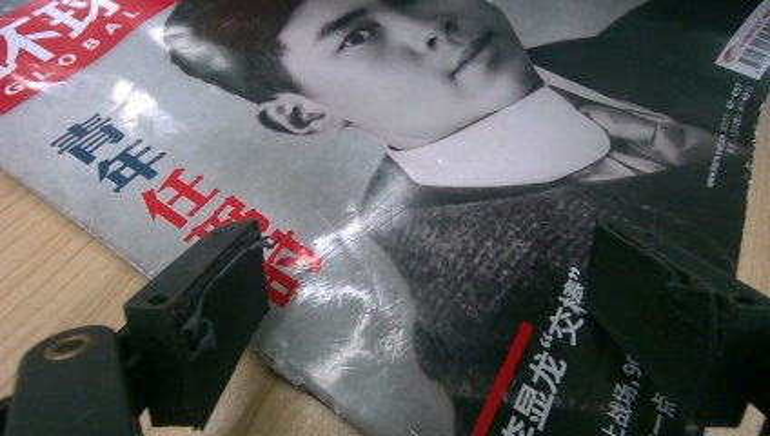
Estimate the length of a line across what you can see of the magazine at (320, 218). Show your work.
Physical size ≈ 18.8 cm
Edge pixels: (73, 218), (743, 218)
Apparent size = 743 - 73 = 670 px
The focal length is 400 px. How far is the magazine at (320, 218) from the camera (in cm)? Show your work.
Depth = focal length × physical size / apparent size = 400 × 18.8 / 670 = 11.2 cm
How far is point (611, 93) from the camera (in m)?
0.133
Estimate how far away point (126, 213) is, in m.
0.110
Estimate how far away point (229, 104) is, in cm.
13.1
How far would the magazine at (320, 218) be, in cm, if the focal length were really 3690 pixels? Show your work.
Depth = focal length × physical size / apparent size = 3690 × 18.8 / 670 = 103.5 cm
